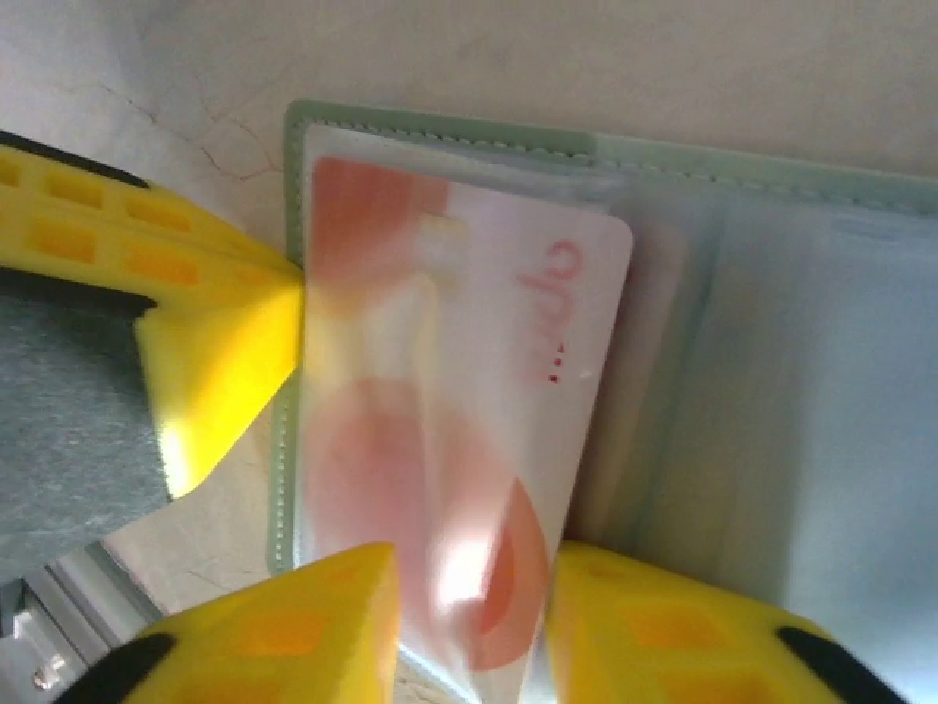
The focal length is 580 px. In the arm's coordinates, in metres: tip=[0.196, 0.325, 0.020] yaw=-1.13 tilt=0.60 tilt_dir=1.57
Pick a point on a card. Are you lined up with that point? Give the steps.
Card: pixel (440, 382)
Spot straight below the gripper: (475, 567)
Gap right in the picture ≈ -0.006 m
Gap up in the picture ≈ 0.030 m
Picture right, in the arm's axes = (cos(yaw), sin(yaw)) = (cos(-1.13), sin(-1.13)) = (0.427, -0.904)
Picture up, in the arm's axes = (-sin(yaw), cos(yaw)) = (0.904, 0.427)
Move = gap right × picture right + gap up × picture up = -0.006 × (0.427, -0.904) + 0.030 × (0.904, 0.427) = (0.025, 0.018) m
Target = tip + move = (0.196, 0.325) + (0.025, 0.018) = (0.221, 0.343) m
Length of the move = √(0.025² + 0.018²) = 0.031 m
Lined up (within 0.02 m)? 0.031 ≥ 0.02, so no
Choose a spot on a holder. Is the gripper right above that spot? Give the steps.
Holder: pixel (440, 135)
Spot straight below the gripper: (475, 567)
Gap right in the picture ≈ -0.010 m
Gap up in the picture ≈ 0.068 m
Picture right, in the arm's axes = (cos(yaw), sin(yaw)) = (cos(-1.13), sin(-1.13)) = (0.427, -0.904)
Picture up, in the arm's axes = (-sin(yaw), cos(yaw)) = (0.904, 0.427)
Move = gap right × picture right + gap up × picture up = -0.010 × (0.427, -0.904) + 0.068 × (0.904, 0.427) = (0.057, 0.038) m
Target = tip + move = (0.196, 0.325) + (0.057, 0.038) = (0.253, 0.363) m
Length of the move = √(0.057² + 0.038²) = 0.069 m
Lined up (within 0.02 m)? 0.069 ≥ 0.02, so no
